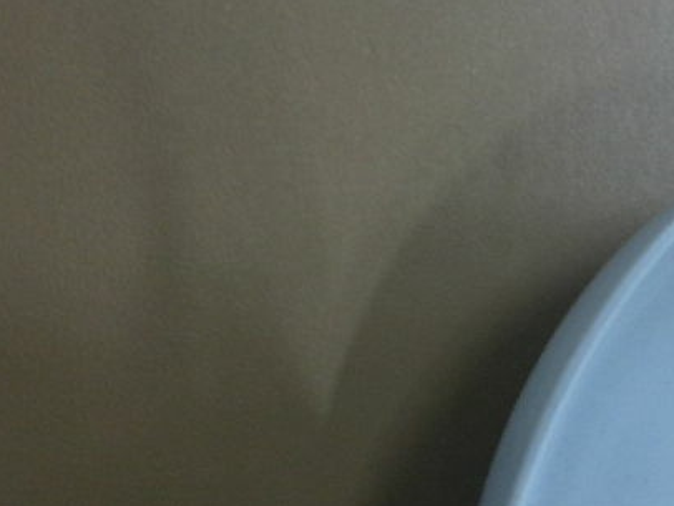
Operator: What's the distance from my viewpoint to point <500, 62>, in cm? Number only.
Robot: 15
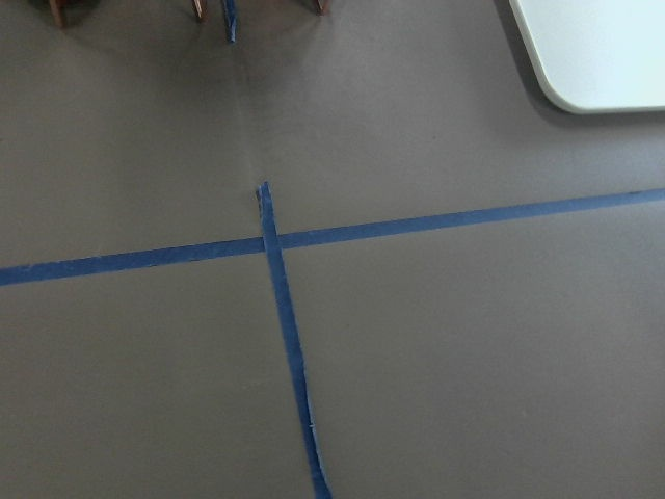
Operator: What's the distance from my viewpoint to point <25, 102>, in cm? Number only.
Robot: 29
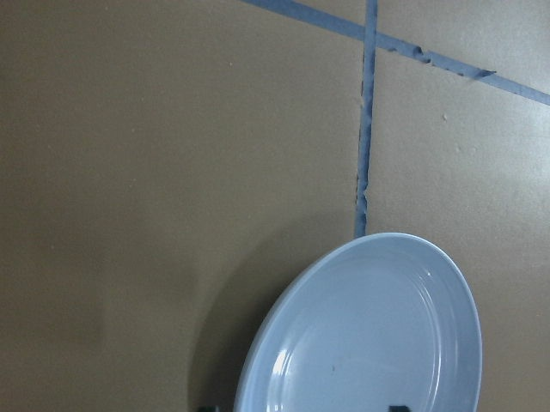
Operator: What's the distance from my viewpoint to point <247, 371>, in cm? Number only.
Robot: 19
